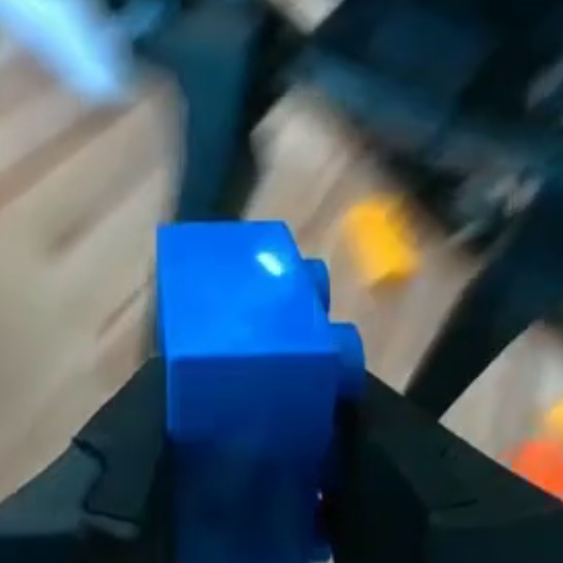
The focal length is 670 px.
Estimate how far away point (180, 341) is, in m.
0.080
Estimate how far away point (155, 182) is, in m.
0.449
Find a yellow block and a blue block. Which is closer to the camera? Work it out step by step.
Yellow block: pixel (384, 246), depth: about 52.0 cm
Blue block: pixel (260, 361), depth: about 7.9 cm
Compare the depths: 7.9 < 52.0
Closer: blue block
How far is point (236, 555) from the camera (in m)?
0.088
